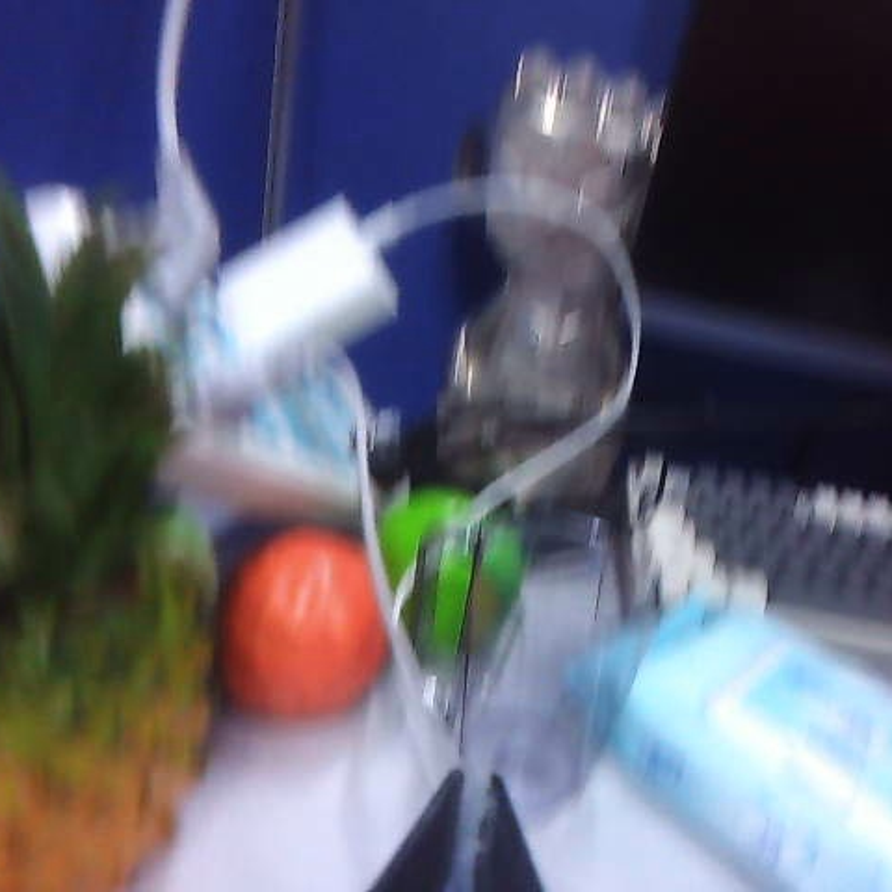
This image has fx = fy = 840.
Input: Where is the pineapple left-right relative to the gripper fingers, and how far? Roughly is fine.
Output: Maybe 118 mm left.
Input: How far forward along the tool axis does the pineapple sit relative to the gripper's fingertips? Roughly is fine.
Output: Around 114 mm to go.
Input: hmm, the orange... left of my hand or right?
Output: Confirmed: left.
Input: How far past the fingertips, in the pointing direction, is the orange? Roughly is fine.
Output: It's 203 mm.
